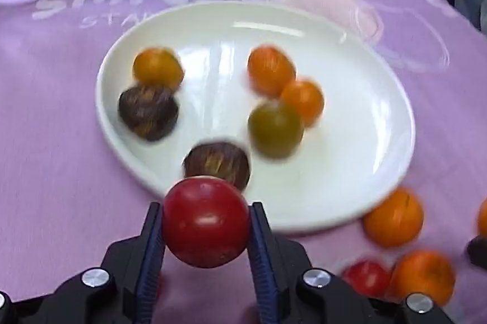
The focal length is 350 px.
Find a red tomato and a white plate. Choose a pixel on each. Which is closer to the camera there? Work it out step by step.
Red tomato: pixel (206, 221), depth: about 10.4 cm
White plate: pixel (367, 118), depth: about 27.6 cm
Compare the depths: 10.4 < 27.6
Answer: red tomato
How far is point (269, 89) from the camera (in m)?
0.28
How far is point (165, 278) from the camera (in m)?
0.19
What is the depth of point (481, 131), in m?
0.29
